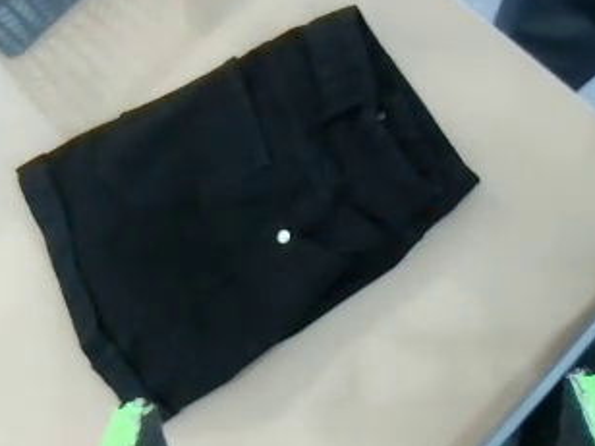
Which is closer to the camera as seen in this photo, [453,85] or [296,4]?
[453,85]

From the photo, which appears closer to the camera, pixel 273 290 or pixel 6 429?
pixel 273 290

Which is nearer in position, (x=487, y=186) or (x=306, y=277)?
(x=306, y=277)

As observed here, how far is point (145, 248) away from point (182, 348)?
0.084m

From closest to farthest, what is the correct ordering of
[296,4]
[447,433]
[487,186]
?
[447,433]
[487,186]
[296,4]

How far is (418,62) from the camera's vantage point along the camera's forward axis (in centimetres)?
58.6

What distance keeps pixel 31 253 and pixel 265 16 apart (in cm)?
29.6

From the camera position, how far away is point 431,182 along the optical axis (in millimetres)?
508

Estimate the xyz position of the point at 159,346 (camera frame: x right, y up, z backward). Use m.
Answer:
(-0.105, -0.092, -0.518)

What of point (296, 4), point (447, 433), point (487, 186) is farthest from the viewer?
point (296, 4)

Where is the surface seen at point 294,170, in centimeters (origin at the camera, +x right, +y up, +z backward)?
(-0.3, 4.0, -53.5)

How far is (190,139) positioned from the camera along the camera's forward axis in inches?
22.24

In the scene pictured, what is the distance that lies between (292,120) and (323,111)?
27 mm

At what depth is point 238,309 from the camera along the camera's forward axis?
0.516 metres

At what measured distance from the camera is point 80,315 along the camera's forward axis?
21.17 inches

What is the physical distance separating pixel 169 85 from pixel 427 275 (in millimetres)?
281

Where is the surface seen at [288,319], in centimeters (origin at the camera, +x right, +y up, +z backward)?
(-0.7, -7.0, -51.2)

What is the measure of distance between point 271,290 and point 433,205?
13.5cm

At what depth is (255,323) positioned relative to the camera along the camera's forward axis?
51.2cm

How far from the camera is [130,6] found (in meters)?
0.645

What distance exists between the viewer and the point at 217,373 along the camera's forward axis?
50.7cm

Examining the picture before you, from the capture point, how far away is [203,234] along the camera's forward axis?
1.761 feet

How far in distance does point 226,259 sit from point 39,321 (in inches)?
7.32
